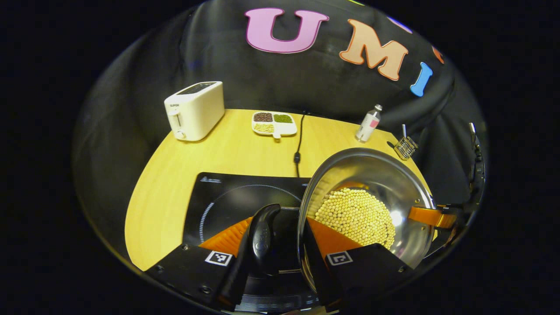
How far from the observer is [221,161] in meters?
0.35

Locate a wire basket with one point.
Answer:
[405,146]

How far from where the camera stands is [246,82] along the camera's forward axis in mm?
494

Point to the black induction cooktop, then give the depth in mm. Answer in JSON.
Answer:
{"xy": [227, 196], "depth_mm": 236}

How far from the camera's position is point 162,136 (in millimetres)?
483

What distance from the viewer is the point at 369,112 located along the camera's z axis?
43.0 cm

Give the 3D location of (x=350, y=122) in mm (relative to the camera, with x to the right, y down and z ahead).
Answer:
(347, -216, 612)

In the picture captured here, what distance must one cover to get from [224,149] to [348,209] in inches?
14.02

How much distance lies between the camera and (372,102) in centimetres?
49.9

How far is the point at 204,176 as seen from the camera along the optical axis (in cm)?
25.9

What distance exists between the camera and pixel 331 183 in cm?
19.8

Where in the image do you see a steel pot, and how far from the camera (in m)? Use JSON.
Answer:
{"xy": [372, 175], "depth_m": 0.210}

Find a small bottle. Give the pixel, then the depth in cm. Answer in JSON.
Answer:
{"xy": [368, 123], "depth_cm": 44.3}

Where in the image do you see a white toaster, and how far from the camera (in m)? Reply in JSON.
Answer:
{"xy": [195, 109], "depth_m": 0.308}

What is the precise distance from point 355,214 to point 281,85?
0.56 m

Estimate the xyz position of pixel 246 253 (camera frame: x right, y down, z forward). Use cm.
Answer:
(-2.5, 7.6, 7.7)

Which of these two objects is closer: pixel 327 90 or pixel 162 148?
pixel 162 148

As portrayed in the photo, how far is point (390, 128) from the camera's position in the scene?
60.2 centimetres

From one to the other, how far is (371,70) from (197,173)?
74.8cm

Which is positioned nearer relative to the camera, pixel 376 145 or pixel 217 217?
pixel 217 217

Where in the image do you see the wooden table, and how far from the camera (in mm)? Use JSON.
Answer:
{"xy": [175, 175], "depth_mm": 295}

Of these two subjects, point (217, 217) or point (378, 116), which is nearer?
point (217, 217)

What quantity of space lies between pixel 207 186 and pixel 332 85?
1.940 feet
